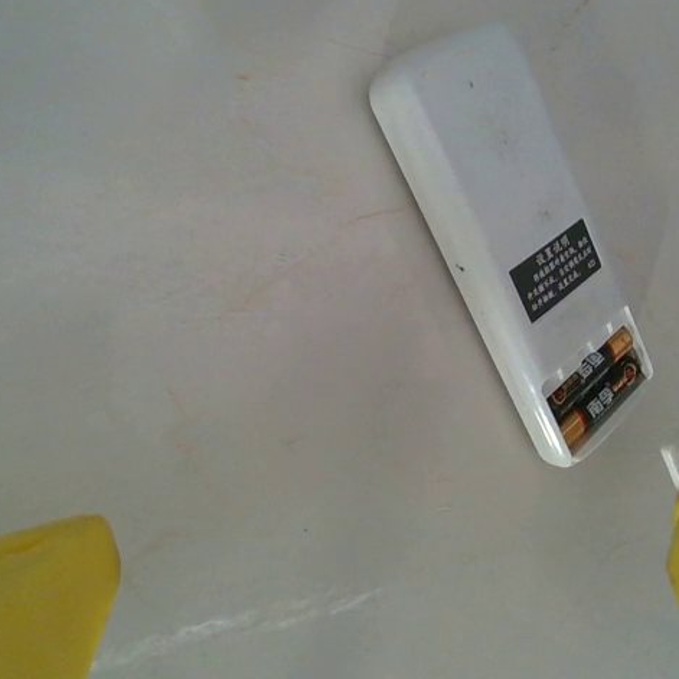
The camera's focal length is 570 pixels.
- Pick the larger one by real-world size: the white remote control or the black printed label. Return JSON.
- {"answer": "white remote control"}
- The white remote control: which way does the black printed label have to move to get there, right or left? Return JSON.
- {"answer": "left"}
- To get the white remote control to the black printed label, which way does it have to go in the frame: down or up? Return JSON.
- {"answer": "down"}
